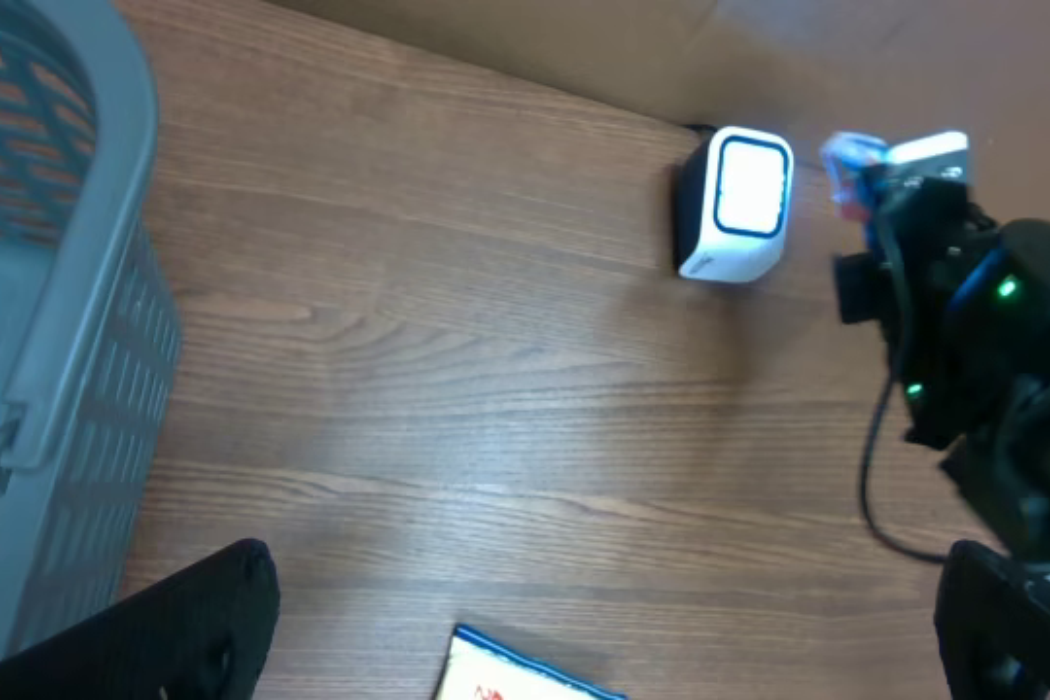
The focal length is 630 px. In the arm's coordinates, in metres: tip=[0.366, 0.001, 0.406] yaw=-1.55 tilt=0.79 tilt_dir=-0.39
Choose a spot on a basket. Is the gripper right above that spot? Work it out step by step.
Basket: at (72, 302)
Where the gripper would land: (385, 523)
Error right in the image ≈ -0.123 m
Error up in the image ≈ 0.073 m
Image right, in the arm's axes = (cos(yaw), sin(yaw)) = (cos(-1.55), sin(-1.55)) = (0.021, -1.000)
Image up, in the arm's axes = (-sin(yaw), cos(yaw)) = (1.000, 0.021)
Move = error right · image right + error up · image up = -0.123 · (0.021, -1.000) + 0.073 · (1.000, 0.021) = (0.070, 0.125) m
Goal = tip + move = (0.366, 0.001) + (0.070, 0.125) = (0.436, 0.126) m
Length of the move = √(0.070² + 0.125²) = 0.143 m
Lined up (within 0.02 m)? 0.143 ≥ 0.02, so no
